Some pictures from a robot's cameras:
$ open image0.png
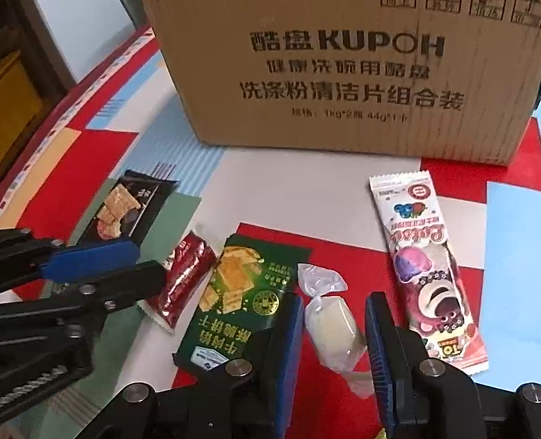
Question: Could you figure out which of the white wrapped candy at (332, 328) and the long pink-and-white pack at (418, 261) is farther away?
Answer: The long pink-and-white pack.

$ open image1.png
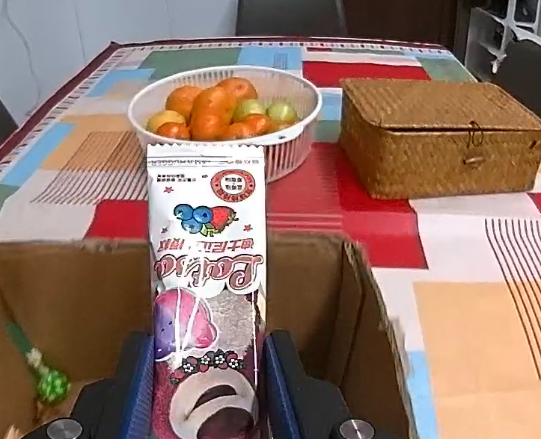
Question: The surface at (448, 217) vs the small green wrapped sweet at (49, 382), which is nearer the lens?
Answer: The small green wrapped sweet at (49, 382).

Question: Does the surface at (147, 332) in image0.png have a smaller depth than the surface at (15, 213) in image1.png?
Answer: Yes.

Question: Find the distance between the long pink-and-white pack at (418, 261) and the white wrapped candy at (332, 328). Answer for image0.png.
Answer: About 83 mm.

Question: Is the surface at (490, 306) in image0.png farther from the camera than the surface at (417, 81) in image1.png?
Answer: No.

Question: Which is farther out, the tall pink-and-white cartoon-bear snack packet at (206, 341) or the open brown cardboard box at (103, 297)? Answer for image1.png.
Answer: The open brown cardboard box.

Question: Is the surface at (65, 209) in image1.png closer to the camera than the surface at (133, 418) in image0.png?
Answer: No.

